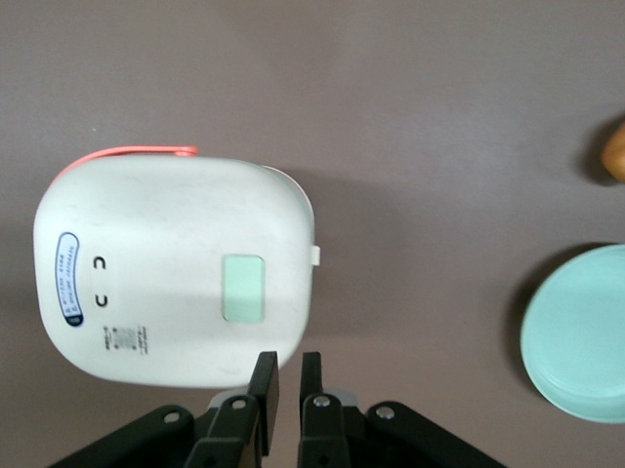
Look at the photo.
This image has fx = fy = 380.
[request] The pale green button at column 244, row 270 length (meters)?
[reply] The longest visible dimension of the pale green button at column 244, row 270 is 0.044 meters.
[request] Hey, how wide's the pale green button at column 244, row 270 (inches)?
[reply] Width-wise, the pale green button at column 244, row 270 comes in at 1.0 inches.
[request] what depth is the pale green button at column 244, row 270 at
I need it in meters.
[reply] Relative to the camera, the pale green button at column 244, row 270 sits at a depth of 0.235 meters.
